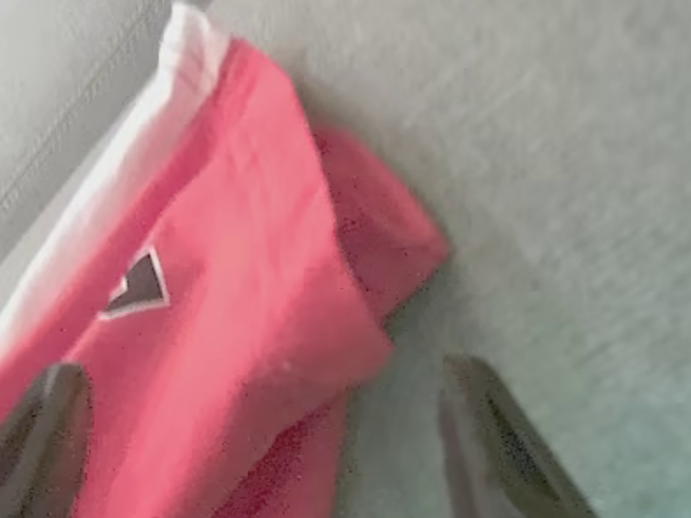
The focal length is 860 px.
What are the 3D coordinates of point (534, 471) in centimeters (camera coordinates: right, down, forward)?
(1.9, 2.2, 9.0)

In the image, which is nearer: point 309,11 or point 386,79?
point 386,79

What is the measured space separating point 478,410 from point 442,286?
0.190ft

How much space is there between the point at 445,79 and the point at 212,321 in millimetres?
71

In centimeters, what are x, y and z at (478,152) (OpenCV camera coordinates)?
(2.4, -1.9, 16.3)

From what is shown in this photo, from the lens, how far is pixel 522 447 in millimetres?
93

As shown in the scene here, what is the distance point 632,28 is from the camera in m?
0.150

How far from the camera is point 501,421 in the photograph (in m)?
0.097

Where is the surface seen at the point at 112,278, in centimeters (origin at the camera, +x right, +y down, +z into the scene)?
(-5.9, 0.5, 21.2)

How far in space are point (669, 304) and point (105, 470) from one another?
0.313ft

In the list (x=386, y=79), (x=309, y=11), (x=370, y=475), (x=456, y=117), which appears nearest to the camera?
(x=370, y=475)

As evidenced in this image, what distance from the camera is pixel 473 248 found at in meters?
0.153

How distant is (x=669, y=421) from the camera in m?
0.117

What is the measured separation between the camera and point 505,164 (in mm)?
157

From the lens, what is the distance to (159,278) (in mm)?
165

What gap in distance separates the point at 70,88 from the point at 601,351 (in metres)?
0.462

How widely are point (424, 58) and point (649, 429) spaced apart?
0.319 ft

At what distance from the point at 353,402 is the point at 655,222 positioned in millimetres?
59

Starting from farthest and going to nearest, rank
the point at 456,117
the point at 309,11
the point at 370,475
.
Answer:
the point at 309,11
the point at 456,117
the point at 370,475

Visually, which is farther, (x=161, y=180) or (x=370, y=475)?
(x=161, y=180)

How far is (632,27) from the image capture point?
0.150 m

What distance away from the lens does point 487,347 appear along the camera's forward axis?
0.142m
